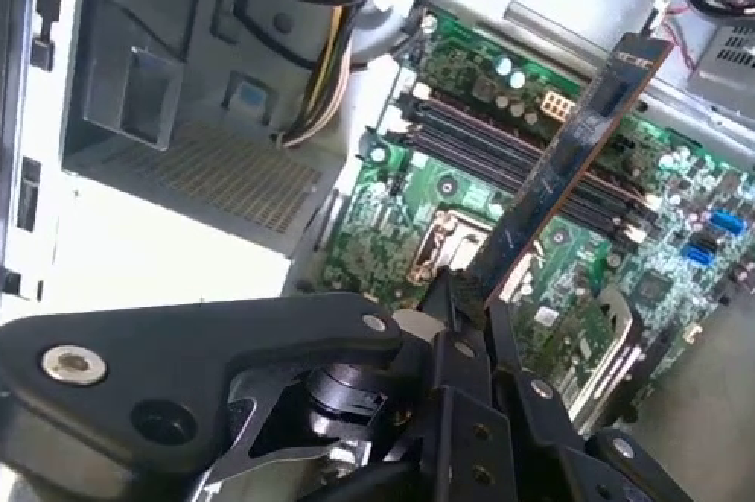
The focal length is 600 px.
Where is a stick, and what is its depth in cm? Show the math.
Position in the image: (573, 148)
Opposite edges: (479, 282), (651, 36)
Size in the image = √((651 - 479)² + (282 - 36)²) = 300 px
True size ≈ 7.1 cm
Depth = focal length · true size / size in the image = 600 · 7.1 / 300 = 14.2 cm
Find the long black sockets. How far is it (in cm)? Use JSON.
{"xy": [487, 133], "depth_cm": 33.1}
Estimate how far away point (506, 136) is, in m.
0.326
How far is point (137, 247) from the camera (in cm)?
21.9
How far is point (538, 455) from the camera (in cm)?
10.1
